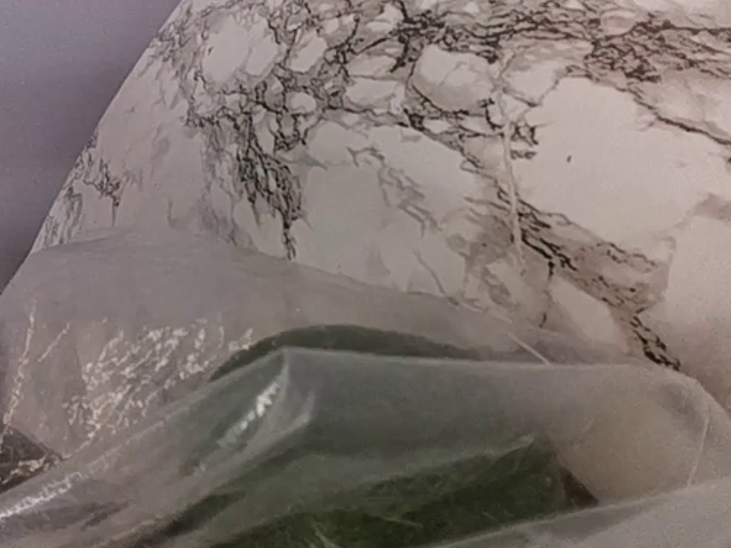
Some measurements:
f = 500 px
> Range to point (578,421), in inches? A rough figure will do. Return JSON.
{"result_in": 4}
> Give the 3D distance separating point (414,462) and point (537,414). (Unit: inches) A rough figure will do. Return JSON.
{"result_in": 1}
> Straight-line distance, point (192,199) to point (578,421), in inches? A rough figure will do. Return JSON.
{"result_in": 8}
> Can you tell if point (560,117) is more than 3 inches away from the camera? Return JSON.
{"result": true}
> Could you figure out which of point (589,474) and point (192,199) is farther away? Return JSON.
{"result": "point (192,199)"}
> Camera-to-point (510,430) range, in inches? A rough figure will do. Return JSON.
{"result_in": 4}
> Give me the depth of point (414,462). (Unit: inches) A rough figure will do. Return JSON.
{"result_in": 4}
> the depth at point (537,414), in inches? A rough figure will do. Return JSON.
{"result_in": 4}
